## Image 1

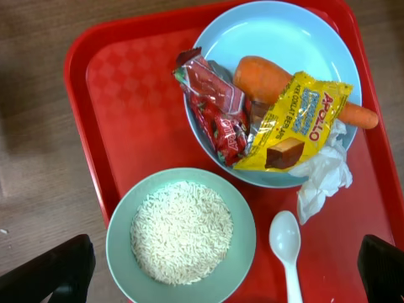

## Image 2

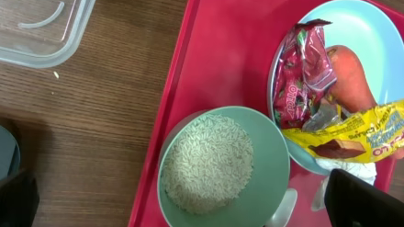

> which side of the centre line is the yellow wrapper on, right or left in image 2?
right
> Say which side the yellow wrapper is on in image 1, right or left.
right
